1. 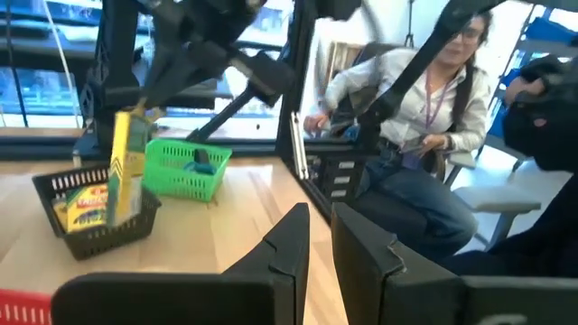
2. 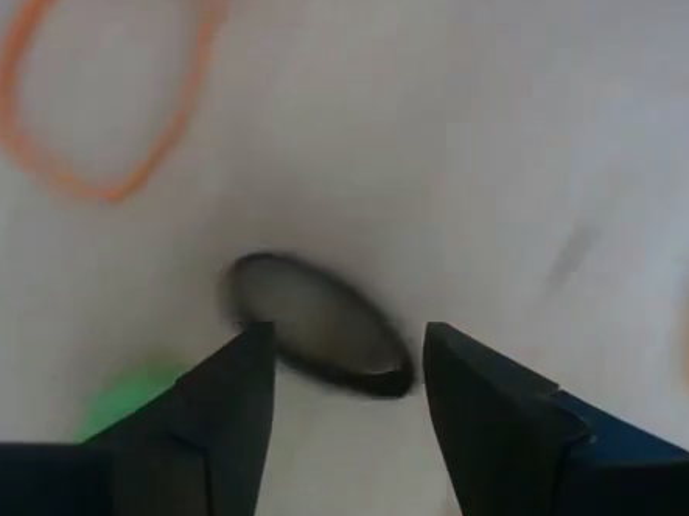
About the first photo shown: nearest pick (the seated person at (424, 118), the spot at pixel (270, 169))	spot at pixel (270, 169)
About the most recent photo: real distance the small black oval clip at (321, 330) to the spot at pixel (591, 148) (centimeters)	9.2
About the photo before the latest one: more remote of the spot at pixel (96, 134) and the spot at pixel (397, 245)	spot at pixel (96, 134)
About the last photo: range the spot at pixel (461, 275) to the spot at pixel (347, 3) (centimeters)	7.9
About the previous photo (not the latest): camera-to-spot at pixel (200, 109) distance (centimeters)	92.0
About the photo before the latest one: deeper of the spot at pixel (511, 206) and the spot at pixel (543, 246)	spot at pixel (511, 206)
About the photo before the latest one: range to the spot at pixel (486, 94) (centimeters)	106.9
